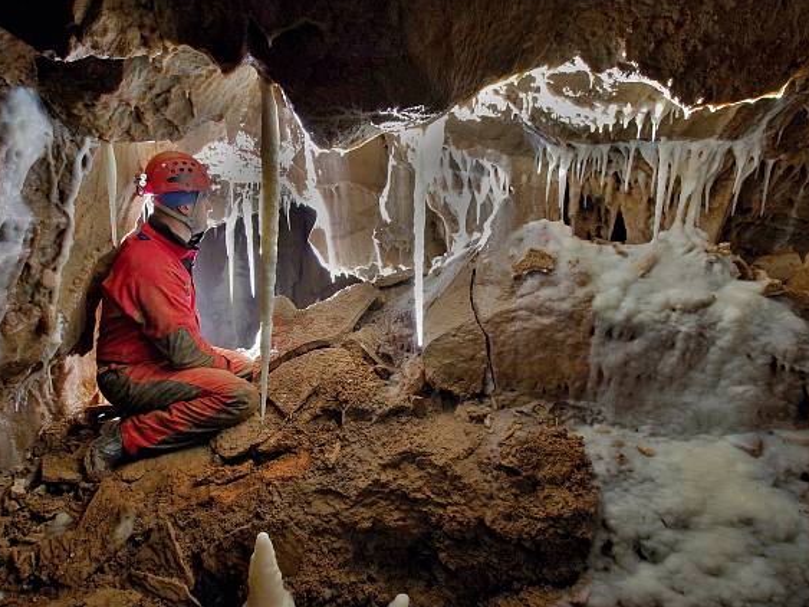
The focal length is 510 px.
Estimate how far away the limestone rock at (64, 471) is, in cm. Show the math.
Opposite edges: (39, 469), (80, 469)
Physical span ≈ 25.6 cm
Apparent span = 80 - 39 = 41 px
Distance from the camera = focal length * physical span / apparent span = 510 * 25.6 / 41 = 318.4 cm
